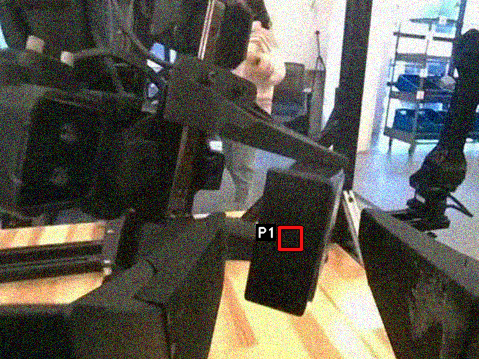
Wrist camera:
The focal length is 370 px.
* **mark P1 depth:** 11 cm
